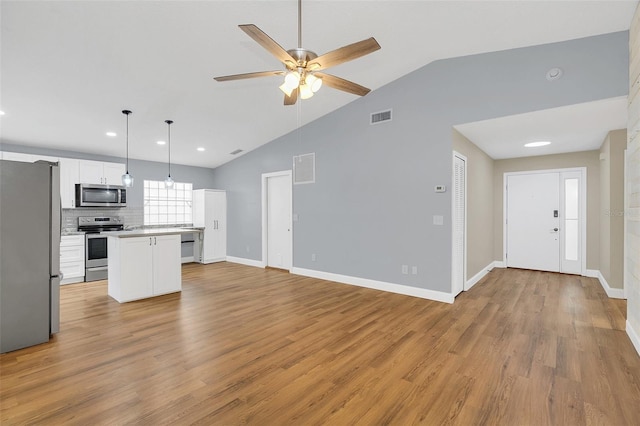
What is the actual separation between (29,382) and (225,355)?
1.44 m

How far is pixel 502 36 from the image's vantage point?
337 centimetres

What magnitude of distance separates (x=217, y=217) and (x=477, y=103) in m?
6.28

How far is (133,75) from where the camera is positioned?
3617 millimetres

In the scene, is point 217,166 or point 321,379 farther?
point 217,166

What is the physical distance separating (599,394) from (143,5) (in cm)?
491

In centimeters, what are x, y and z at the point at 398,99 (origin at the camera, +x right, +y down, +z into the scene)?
(126, -182, 459)

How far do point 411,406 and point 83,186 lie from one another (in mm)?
6688

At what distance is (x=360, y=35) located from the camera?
336 centimetres

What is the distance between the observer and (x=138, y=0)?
2.59 metres

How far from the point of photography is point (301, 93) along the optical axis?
240cm

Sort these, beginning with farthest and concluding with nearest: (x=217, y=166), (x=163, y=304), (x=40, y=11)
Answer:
(x=217, y=166) > (x=163, y=304) > (x=40, y=11)

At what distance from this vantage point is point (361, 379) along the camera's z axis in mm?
2258

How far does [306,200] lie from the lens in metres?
5.88

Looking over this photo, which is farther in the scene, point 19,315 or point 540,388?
point 19,315

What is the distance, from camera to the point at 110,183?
6.07m

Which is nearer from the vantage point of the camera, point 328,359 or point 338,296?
point 328,359

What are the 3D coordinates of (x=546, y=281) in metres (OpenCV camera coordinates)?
(4.18, 1.26, 5.29)

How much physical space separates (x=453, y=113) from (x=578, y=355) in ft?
10.2

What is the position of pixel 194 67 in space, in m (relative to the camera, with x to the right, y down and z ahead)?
(-1.59, -1.84, 3.62)

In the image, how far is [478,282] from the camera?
527 cm

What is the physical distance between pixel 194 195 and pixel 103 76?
425cm

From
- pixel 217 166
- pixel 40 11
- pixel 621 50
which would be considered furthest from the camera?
pixel 217 166
